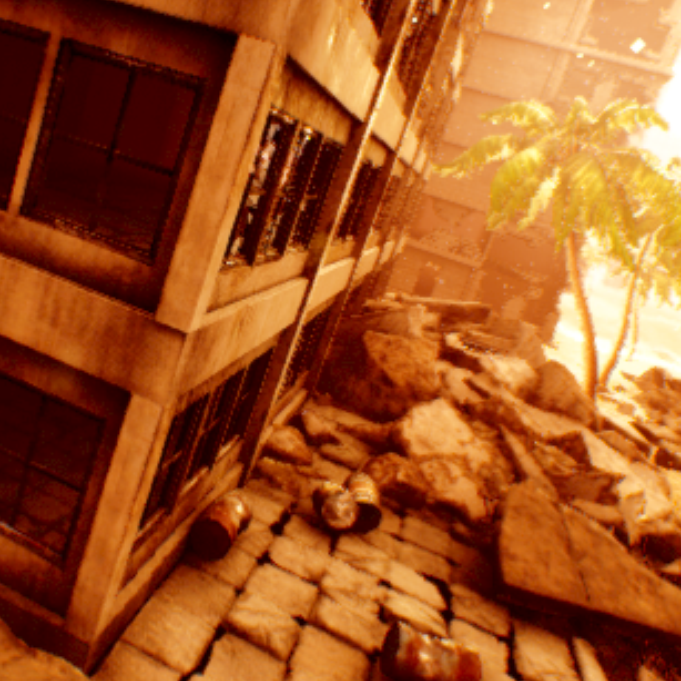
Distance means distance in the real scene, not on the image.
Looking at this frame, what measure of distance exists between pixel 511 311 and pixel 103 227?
119 ft

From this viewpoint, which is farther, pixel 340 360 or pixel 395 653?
pixel 340 360

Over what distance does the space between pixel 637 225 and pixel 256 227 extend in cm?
3008

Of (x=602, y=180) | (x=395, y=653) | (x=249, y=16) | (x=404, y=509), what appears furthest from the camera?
(x=602, y=180)

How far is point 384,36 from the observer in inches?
383

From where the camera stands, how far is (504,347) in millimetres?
21085

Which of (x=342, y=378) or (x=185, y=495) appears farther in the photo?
(x=342, y=378)

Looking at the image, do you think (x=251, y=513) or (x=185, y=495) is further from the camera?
(x=251, y=513)

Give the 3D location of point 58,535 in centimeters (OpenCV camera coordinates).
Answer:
(-313, 215, 754)

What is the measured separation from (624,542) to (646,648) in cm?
206

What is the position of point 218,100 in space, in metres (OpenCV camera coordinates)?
(-0.98, -1.90, 5.44)

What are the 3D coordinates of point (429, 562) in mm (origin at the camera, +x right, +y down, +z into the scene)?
(1245, 3378, 11581)

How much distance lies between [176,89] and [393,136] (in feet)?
30.8

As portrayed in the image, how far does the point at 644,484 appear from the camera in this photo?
18.7 m

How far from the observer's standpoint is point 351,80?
8.20 metres

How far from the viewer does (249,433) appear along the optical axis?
11024mm

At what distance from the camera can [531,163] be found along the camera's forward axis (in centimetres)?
2616

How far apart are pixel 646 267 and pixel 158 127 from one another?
39943mm

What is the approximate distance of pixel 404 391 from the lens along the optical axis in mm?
16583

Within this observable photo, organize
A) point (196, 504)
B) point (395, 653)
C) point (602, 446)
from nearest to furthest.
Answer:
point (395, 653) < point (196, 504) < point (602, 446)

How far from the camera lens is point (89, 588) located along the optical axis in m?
6.23

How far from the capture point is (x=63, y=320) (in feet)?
19.1

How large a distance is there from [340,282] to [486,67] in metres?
31.3
